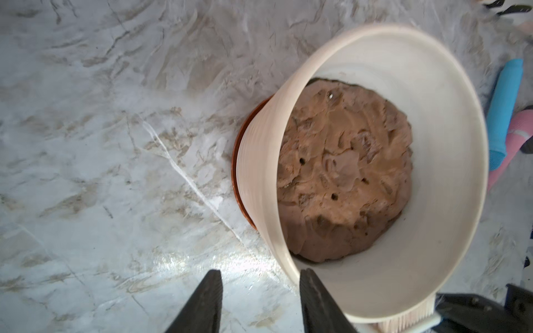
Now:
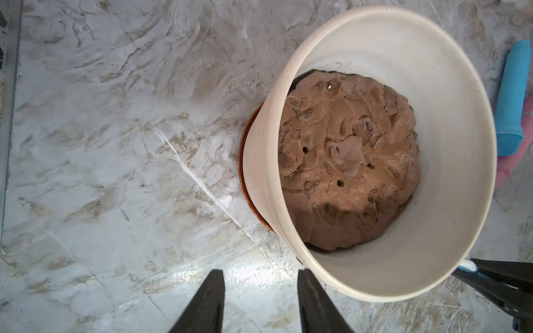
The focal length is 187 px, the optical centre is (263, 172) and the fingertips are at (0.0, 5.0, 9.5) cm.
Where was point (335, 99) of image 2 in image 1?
[336, 110]
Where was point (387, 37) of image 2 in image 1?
[394, 53]
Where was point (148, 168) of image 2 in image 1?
[134, 164]
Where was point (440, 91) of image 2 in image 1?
[440, 113]
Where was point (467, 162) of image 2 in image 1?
[459, 186]
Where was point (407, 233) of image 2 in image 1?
[395, 248]
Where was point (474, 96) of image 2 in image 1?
[473, 123]
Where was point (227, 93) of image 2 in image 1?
[223, 89]
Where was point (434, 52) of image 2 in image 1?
[439, 75]
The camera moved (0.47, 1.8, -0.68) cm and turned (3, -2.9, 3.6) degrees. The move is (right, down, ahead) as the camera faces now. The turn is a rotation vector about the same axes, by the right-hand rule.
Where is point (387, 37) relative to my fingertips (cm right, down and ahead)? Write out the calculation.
Same point in image 1: (394, 53)
Lens distortion: small, but non-square pixels can throw off triangulation
Estimated depth ≈ 15.7 cm
Right of the camera ≈ 10.4 cm
Down from the camera ≈ -10.7 cm
From the fingertips = (right, down, depth) − fingertips = (10.4, -10.7, 15.7) − (0.0, 5.0, 9.5) = (10.4, -15.7, 6.2) cm
Is that point where the fingertips would close? no
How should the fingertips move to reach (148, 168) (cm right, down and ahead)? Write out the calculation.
Same point in image 1: (134, 164)
Lens distortion: small
Without the rotation = (134, 164) rotated by (-3, 2.9, -3.6) degrees = (148, 181)
Disparity in y = 181 − 168 = 13 px
Pixels from centre = 181 − 172 = 9 px
Depth = (focal length × move down − pixels from centre × move ahead) ÷ disparity = (187 × 1.8 − 9 × (-0.68)) ÷ 13 = (336.6 − (-6.12)) ÷ 13 = 342.72 ÷ 13 = 26.4 cm
Right of the camera = (x − centre x) × depth ÷ focal length = (148 − 263) × 26.4 ÷ 187 = -16.2 cm
Down from the camera = (y − centre y) × depth ÷ focal length = (168 − 172) × 26.4 ÷ 187 = -0.6 cm
From the fingertips = (right, down, depth) − fingertips = (-16.2, -0.6, 26.4) − (0.0, 5.0, 9.5) = (-16.2, -5.6, 16.9) cm
Is that point where the fingertips would close? no
